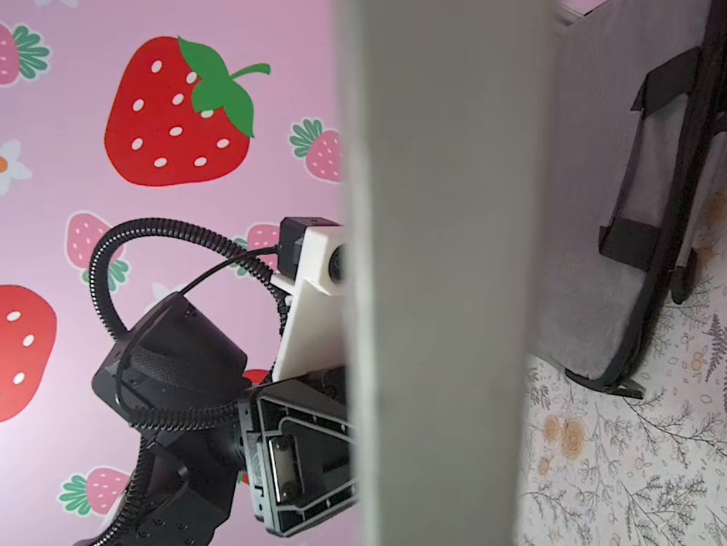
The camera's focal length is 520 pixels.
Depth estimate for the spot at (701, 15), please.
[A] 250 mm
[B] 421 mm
B
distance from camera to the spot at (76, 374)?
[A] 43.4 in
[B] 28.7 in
B
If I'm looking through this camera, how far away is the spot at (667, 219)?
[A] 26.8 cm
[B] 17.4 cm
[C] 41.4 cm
C
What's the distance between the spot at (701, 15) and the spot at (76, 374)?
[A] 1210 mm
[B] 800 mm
B
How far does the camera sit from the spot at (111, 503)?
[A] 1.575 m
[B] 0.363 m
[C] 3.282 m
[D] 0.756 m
D
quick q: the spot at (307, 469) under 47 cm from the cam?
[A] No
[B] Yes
B
